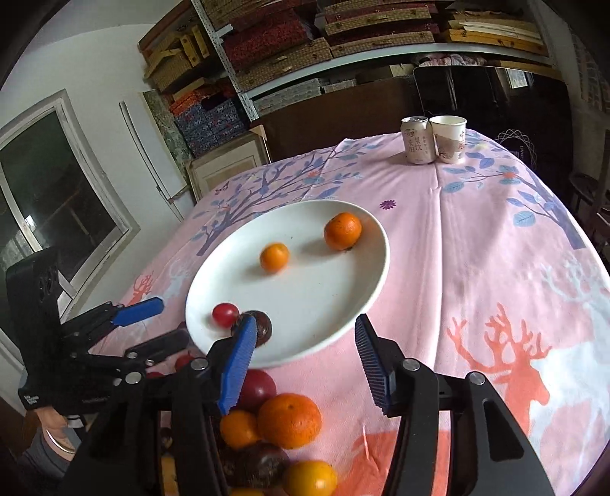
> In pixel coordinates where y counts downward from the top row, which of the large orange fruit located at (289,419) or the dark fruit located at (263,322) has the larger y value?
the large orange fruit
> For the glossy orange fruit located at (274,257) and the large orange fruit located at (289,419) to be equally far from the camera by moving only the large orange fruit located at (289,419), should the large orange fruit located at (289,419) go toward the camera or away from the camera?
away from the camera
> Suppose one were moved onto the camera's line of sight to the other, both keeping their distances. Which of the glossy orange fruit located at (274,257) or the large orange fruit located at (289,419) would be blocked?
the glossy orange fruit
